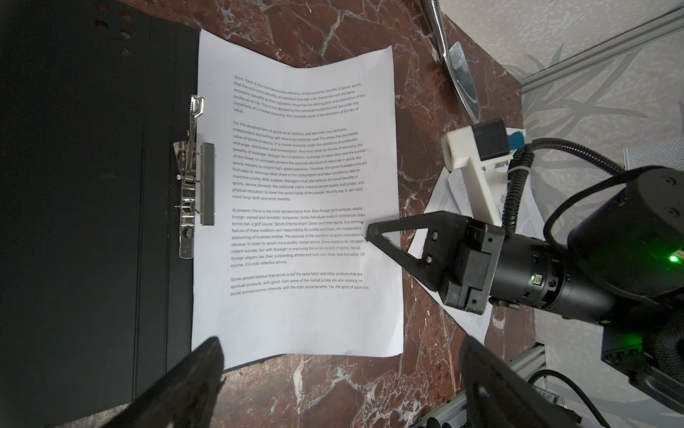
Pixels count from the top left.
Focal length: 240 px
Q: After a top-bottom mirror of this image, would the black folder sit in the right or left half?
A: left
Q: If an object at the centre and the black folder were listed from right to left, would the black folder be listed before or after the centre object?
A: after
